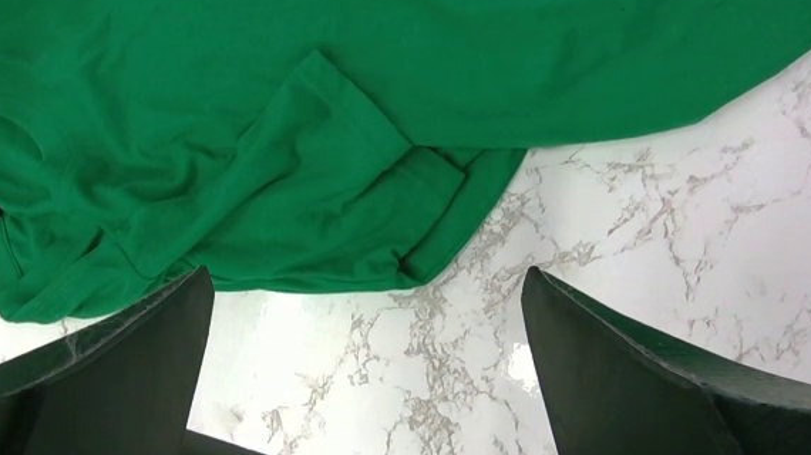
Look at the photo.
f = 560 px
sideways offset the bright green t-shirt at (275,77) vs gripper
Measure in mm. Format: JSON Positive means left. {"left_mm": 58}
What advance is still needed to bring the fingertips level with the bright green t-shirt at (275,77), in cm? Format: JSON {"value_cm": 21}
